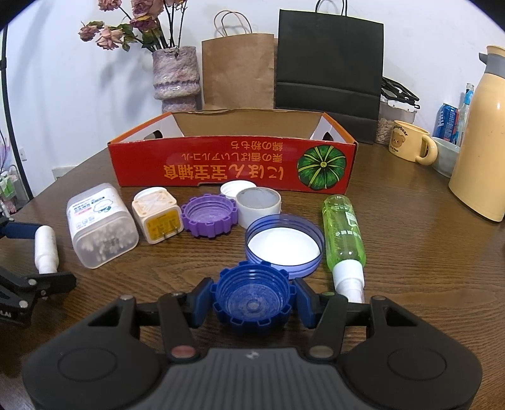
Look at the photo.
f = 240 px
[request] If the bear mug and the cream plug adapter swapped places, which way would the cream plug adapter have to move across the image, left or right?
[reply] right
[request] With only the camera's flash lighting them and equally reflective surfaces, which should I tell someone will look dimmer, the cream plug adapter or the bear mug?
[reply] the bear mug
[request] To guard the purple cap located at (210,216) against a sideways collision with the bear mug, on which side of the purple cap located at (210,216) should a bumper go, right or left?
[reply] right
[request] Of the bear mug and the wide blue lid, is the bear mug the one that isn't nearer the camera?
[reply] yes
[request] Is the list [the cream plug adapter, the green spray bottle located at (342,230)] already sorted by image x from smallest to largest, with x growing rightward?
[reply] yes
